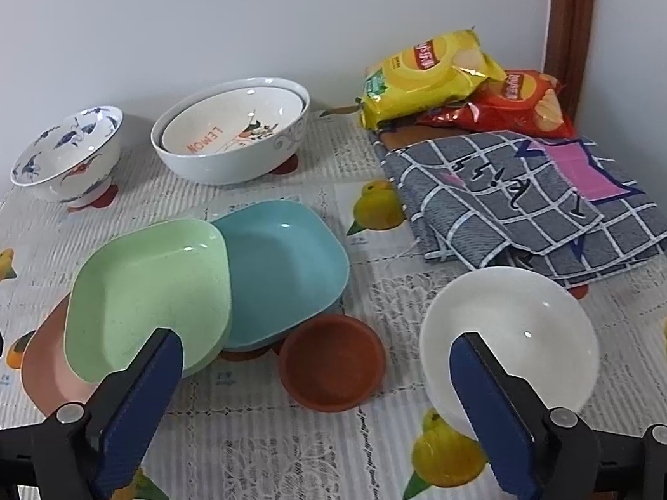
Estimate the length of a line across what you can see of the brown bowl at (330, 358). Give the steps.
Physical size ≈ 7.1 cm
Edges: (279, 363), (385, 363)
Size in pixels = 385 - 279 = 106 px
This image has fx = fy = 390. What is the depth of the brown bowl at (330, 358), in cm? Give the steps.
Distance = focal length × physical size / size in pixels = 390 × 7.1 / 106 = 26.1 cm
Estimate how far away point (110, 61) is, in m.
0.473
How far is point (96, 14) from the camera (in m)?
0.423
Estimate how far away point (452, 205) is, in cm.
30.1
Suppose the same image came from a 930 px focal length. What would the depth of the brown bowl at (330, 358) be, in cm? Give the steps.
Distance = focal length × physical size / size in pixels = 930 × 7.1 / 106 = 62.3 cm
